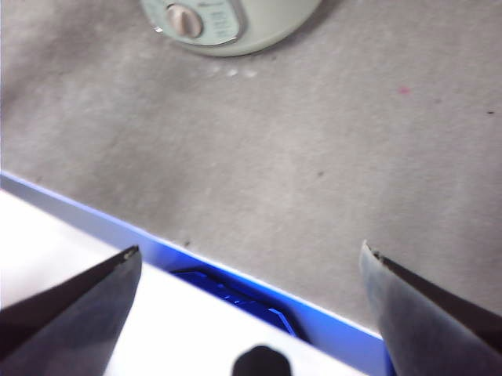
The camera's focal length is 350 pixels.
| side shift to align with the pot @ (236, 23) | 21 mm left. |
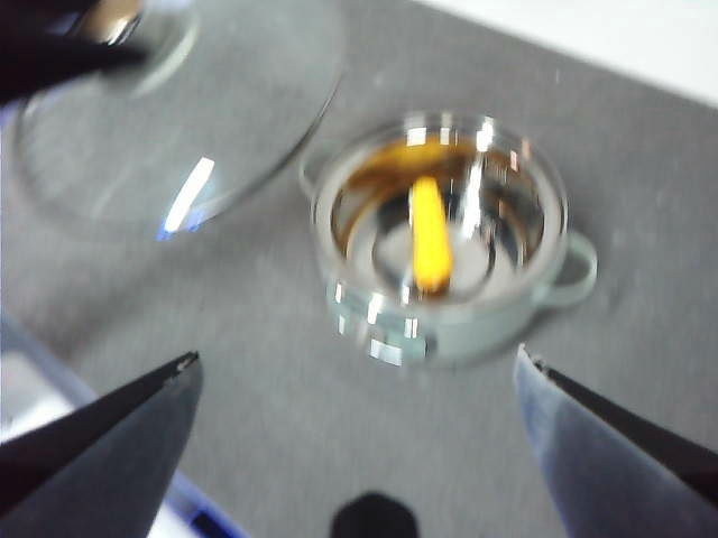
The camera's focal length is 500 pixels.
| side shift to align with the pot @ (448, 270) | 85 mm right. |
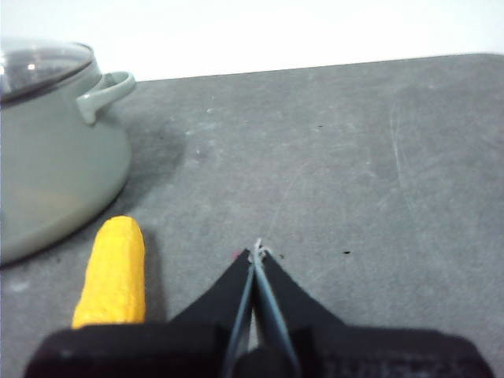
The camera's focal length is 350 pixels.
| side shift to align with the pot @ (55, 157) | 163 mm left. |
